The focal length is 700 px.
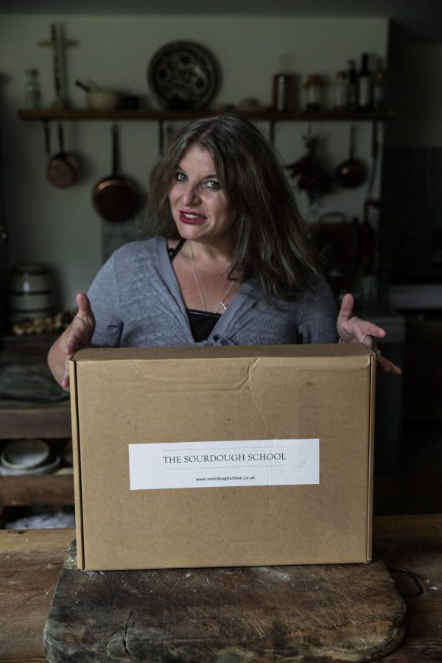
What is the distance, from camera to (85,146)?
3727 millimetres

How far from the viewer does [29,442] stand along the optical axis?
2.18 m

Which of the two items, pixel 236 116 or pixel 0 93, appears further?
pixel 0 93

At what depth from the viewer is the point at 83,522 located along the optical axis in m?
0.82

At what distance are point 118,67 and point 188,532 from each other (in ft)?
10.8

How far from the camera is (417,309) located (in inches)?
153

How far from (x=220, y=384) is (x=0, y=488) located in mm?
1447

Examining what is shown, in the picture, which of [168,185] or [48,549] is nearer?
[48,549]

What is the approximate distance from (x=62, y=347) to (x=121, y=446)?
1.44 feet

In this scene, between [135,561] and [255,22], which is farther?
[255,22]

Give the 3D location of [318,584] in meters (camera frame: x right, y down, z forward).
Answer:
(0.12, 0.30, 0.83)

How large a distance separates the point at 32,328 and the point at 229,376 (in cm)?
282

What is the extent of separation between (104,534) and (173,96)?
10.3 feet

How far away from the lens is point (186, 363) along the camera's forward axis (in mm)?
780

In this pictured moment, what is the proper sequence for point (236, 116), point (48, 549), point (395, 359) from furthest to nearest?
point (395, 359)
point (236, 116)
point (48, 549)

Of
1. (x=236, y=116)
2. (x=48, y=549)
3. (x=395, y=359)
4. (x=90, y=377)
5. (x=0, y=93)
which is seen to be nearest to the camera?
(x=90, y=377)

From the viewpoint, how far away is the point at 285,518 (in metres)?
0.83

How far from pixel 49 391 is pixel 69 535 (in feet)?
3.80

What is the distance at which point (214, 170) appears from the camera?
1.30 meters

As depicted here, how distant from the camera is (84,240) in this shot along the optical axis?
3.82 meters

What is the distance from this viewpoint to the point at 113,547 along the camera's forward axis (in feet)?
2.73

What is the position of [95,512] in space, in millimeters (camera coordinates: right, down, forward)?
(-147, 212, 820)

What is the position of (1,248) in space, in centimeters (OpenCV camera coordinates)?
(-114, -43, 364)
